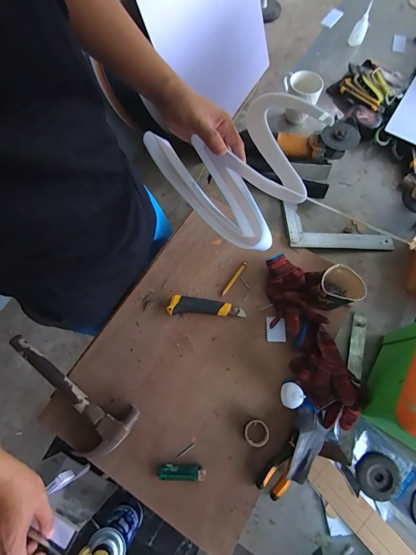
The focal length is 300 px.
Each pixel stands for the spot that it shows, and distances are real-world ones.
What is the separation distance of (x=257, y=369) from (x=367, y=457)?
0.822ft

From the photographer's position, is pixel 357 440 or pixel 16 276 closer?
pixel 16 276

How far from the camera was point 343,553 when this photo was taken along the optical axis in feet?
1.705

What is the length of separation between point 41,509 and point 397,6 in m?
1.626

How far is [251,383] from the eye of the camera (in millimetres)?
596

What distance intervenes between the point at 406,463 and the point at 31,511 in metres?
0.639

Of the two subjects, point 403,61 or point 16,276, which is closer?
point 16,276

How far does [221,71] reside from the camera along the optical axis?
1433mm

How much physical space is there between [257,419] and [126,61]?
0.626 m

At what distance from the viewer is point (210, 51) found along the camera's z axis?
4.599 feet

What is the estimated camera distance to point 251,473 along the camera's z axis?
0.540 meters

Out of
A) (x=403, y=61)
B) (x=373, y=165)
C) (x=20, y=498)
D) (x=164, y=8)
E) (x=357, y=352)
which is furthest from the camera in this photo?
(x=164, y=8)

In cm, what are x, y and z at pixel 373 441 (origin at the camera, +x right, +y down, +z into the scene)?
(31.0, 30.6, 56.4)

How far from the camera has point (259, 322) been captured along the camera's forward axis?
2.091ft

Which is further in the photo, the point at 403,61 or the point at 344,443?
the point at 403,61

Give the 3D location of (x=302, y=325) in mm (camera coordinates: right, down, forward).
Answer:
(190, 97, 611)

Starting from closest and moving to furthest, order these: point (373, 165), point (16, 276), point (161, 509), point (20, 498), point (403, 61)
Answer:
point (16, 276), point (20, 498), point (161, 509), point (373, 165), point (403, 61)

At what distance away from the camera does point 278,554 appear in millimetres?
518

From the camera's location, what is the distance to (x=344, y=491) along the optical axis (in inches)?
21.46

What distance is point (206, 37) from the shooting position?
1.368 metres

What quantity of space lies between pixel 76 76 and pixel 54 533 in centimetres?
64.9

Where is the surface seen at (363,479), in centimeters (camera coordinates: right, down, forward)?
(28.4, 36.8, 55.2)

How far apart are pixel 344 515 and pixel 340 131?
2.593 feet
